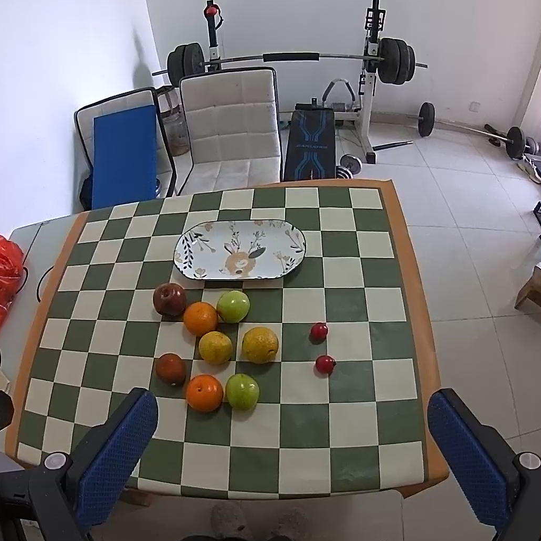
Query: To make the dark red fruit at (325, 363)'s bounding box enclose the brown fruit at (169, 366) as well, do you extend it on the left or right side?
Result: left
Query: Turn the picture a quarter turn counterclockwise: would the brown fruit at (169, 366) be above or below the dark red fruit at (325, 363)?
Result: below
